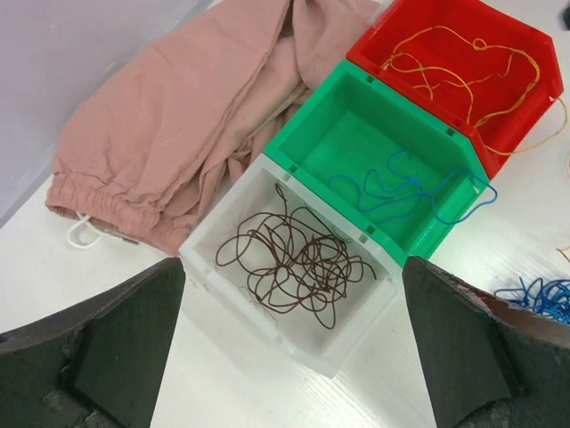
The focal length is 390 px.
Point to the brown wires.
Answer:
(292, 263)

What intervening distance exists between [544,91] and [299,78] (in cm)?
24.2

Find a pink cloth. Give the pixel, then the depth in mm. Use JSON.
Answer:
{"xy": [181, 107], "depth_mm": 411}

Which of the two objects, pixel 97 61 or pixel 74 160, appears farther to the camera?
pixel 97 61

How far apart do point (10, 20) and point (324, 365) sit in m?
0.444

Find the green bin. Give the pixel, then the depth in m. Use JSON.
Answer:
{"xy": [332, 134], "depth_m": 0.434}

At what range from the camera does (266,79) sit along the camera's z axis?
16.05 inches

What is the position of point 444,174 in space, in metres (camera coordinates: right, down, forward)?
(0.164, -0.041, 0.389)

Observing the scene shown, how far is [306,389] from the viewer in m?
0.385

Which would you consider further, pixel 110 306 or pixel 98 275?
pixel 98 275

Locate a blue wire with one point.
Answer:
(419, 193)

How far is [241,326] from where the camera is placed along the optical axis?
16.17 inches

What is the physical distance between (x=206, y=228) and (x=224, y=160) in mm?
83

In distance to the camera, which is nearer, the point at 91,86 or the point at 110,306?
the point at 110,306

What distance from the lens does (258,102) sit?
404 mm

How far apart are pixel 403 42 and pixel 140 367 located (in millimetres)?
434

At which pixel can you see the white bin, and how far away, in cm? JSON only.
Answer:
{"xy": [332, 348], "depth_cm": 34.8}

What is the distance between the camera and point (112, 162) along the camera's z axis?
432 millimetres

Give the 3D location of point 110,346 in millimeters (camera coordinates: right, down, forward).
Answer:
(-41, 31, 92)

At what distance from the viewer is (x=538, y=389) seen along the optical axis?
65mm

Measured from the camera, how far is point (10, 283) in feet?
1.560

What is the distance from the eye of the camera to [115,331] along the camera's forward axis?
94 millimetres
